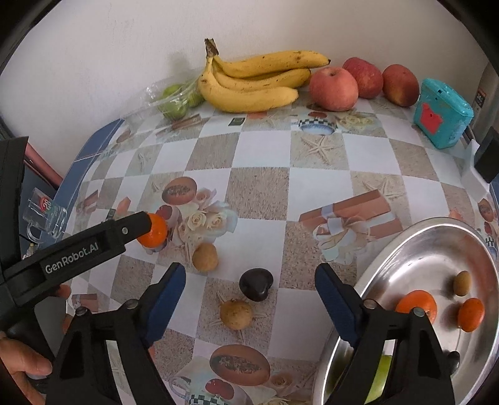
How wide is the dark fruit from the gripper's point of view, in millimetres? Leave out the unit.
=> 24
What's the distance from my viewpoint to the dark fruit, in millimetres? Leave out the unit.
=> 139
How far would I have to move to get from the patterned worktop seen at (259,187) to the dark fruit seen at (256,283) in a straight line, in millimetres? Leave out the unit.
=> 100
